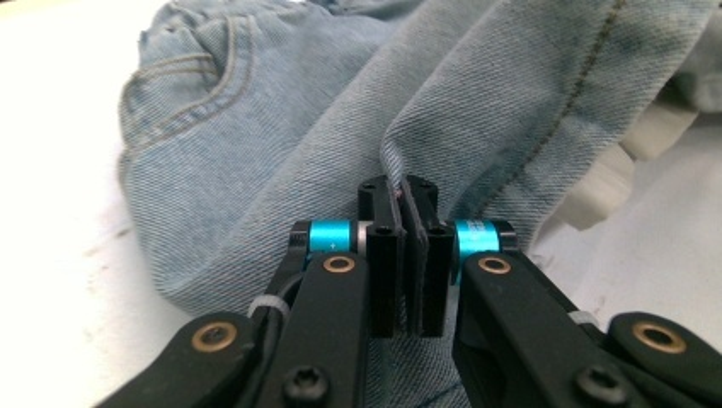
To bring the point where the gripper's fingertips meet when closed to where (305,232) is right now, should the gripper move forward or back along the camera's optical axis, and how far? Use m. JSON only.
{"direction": "back", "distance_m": 0.024}

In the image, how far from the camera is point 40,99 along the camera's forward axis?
0.194m

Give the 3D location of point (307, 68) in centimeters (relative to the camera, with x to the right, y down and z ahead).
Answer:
(-2.7, -6.8, 18.6)

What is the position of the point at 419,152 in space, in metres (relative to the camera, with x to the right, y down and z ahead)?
(0.017, -0.015, 0.109)

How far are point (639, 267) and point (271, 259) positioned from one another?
151 millimetres

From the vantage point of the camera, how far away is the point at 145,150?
13.1 centimetres

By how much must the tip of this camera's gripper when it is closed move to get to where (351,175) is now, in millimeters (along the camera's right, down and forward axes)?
(-13, -16, 2)

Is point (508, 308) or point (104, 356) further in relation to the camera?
point (104, 356)

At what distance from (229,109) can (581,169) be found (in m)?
0.139

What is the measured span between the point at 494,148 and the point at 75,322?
0.485 feet

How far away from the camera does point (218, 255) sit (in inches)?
3.92

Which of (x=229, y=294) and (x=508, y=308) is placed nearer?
(x=508, y=308)

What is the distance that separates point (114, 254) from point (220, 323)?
0.109 metres

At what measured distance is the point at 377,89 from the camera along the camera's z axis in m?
0.125

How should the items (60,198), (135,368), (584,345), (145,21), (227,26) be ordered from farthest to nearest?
(145,21) > (227,26) > (60,198) > (135,368) > (584,345)

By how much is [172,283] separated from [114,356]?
4.5cm

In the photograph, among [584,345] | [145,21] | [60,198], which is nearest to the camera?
[584,345]

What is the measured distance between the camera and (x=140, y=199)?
117 mm

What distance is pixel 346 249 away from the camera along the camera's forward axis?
88 mm

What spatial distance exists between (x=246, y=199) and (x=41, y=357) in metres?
0.081

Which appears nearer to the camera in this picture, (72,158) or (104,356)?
(104,356)

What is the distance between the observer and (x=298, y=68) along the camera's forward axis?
186mm

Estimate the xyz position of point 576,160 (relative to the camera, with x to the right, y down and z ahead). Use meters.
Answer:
(0.057, -0.011, 0.097)

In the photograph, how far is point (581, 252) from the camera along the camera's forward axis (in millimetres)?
156

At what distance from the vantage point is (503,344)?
0.058 meters

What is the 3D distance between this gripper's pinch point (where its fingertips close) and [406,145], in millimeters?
25

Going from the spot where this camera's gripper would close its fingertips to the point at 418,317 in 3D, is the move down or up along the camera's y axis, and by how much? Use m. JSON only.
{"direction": "down", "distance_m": 0.020}
